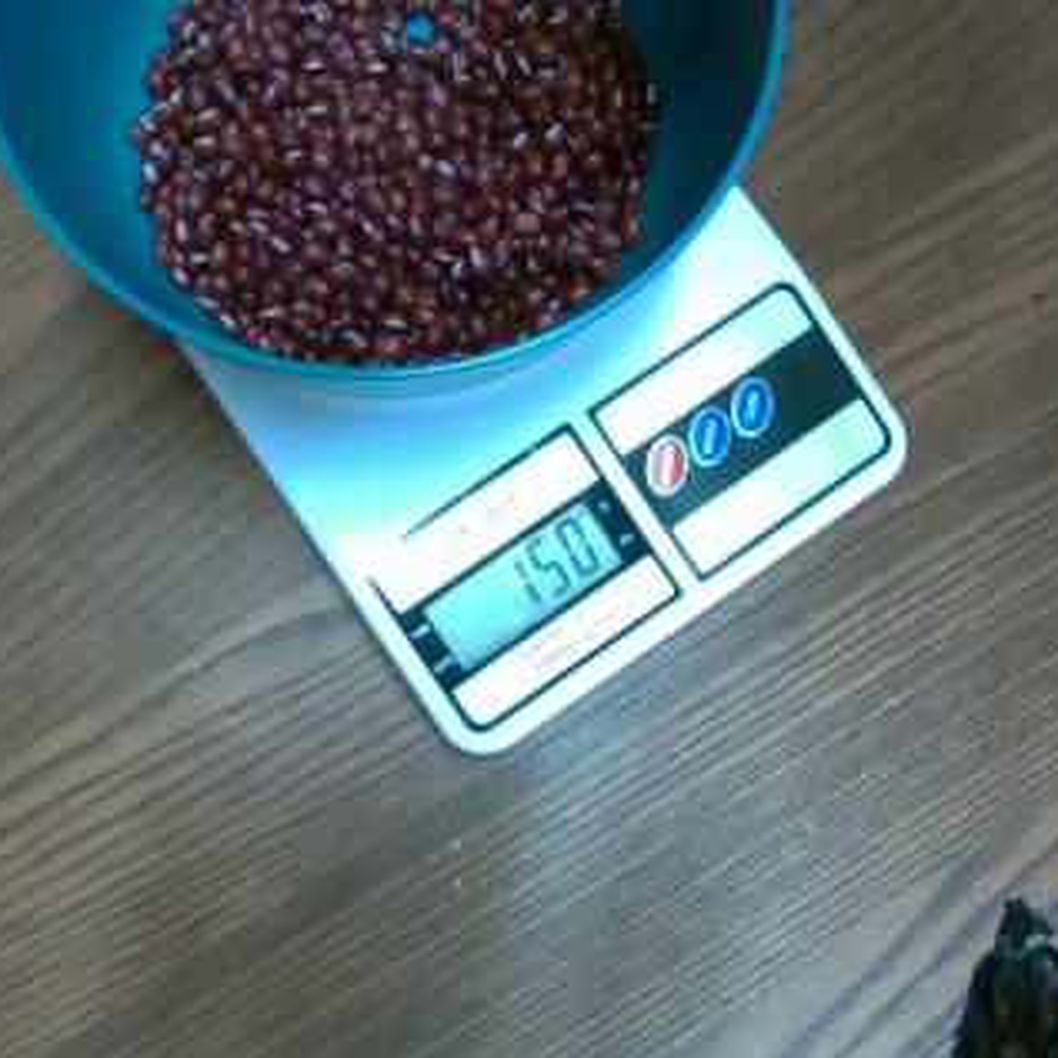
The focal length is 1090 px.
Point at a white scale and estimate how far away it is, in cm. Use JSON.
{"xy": [545, 505], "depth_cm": 29.0}
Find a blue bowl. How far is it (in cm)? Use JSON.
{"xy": [65, 51], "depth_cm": 24.6}
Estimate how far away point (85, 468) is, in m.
0.310
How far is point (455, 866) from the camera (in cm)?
29.7
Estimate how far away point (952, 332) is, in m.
0.318
